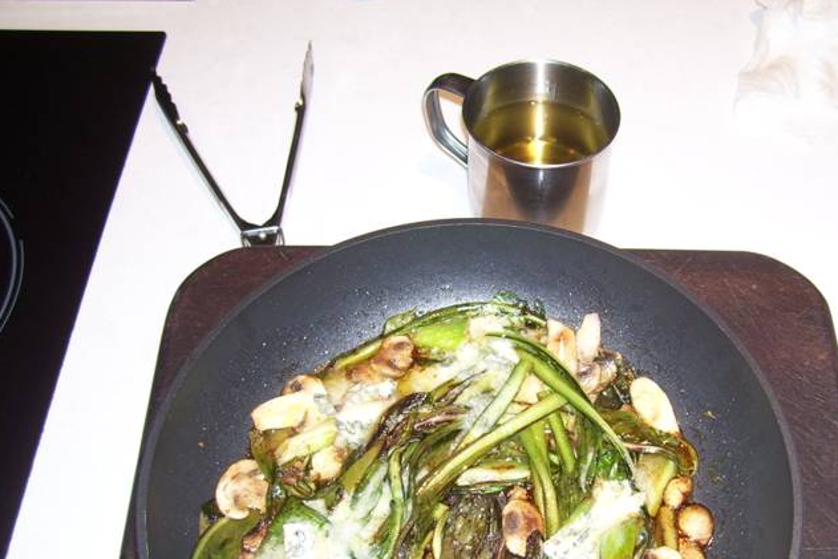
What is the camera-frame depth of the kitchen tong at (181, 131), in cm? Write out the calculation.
Edge pixels: (153, 71), (283, 243)
Actual size parallel to the image plane: about 13.7 cm
Apparent size = sqrt((283 - 153)^2 + (243 - 71)^2) = 216 px
Focal length: about 1040 px
Distance from the camera = focal length * actual size / apparent size = 1040 * 13.7 / 216 = 66.0 cm
